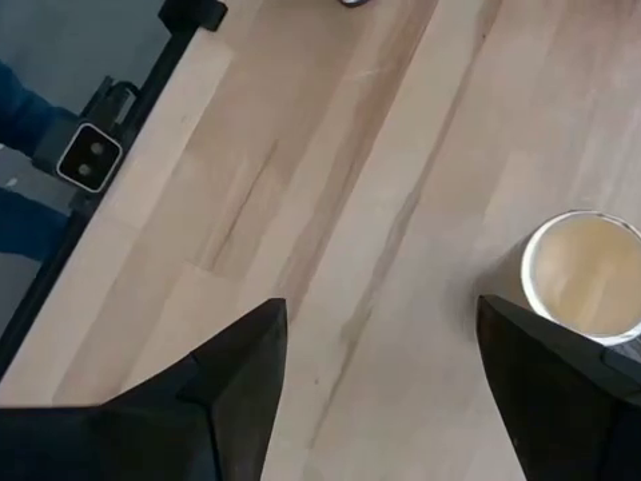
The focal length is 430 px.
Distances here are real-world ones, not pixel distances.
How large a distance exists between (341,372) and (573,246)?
0.168 meters

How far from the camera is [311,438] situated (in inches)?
11.11

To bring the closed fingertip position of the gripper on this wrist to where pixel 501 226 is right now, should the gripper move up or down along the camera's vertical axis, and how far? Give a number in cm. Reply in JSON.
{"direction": "up", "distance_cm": 2.9}

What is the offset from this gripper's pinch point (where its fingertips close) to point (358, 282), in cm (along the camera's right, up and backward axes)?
(1.2, -1.1, -19.3)

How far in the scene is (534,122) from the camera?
0.309m

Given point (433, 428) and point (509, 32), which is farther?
point (509, 32)

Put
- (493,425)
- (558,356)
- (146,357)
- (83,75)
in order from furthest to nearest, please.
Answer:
(83,75) > (146,357) > (493,425) > (558,356)

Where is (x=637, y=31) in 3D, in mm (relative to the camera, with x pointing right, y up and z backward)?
(239, 157, -313)

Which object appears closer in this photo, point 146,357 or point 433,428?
point 433,428

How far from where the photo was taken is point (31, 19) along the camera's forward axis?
1.536 m

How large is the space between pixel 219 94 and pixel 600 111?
291 millimetres

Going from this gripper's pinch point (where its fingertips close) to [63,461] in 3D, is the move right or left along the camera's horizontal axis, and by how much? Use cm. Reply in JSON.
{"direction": "left", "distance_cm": 3.6}

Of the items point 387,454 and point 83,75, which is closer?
point 387,454

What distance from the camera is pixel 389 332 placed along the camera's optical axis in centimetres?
29.0

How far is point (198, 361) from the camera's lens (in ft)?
0.236

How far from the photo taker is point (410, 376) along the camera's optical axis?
0.924 ft

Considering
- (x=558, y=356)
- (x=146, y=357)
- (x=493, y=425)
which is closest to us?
(x=558, y=356)

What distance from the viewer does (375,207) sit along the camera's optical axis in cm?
31.2

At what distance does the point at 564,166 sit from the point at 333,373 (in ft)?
0.712

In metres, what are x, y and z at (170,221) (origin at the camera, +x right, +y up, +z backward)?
(-0.115, 0.015, -0.335)

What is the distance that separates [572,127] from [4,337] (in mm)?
451

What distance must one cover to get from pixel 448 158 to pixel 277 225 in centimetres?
13.5

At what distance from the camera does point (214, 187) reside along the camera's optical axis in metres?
0.336

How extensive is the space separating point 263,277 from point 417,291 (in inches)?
4.31

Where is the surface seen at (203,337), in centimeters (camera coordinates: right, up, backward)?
(-8.3, -6.9, -30.9)

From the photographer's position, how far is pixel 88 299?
1.084ft

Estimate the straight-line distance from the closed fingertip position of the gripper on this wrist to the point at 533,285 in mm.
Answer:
104
